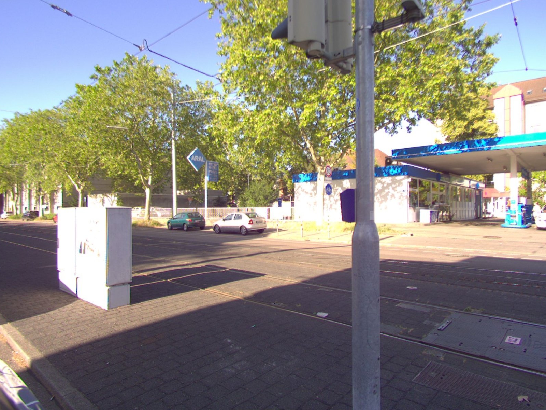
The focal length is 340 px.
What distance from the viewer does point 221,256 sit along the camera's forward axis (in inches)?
398

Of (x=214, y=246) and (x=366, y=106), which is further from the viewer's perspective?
(x=214, y=246)

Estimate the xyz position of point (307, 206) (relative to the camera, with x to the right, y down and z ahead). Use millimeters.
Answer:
(2872, 107, 28072)

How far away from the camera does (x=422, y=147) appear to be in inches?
859

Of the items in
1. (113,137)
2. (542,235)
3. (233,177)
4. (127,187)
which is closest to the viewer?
(542,235)

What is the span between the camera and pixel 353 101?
6.10 feet

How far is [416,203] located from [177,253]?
1895 centimetres

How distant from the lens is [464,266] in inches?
313

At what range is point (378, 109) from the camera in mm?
1862

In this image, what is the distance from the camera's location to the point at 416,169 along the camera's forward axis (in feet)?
78.0

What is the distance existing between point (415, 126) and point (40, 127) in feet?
145

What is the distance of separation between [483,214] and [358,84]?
153ft

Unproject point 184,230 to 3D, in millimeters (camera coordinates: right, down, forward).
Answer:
(-6698, 1851, 25663)

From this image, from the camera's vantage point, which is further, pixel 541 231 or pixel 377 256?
pixel 541 231

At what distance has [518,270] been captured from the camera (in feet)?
24.1

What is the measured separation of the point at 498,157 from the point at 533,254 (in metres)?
14.0

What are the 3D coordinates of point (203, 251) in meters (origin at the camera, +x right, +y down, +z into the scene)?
(-2.30, 1.50, 11.29)

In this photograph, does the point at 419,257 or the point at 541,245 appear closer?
the point at 419,257

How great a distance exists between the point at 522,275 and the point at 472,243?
838cm

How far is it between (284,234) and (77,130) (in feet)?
61.8

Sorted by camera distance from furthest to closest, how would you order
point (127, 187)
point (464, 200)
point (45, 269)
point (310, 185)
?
point (127, 187)
point (464, 200)
point (310, 185)
point (45, 269)

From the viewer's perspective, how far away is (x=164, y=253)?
10.8 meters

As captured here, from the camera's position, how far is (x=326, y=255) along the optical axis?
9915mm
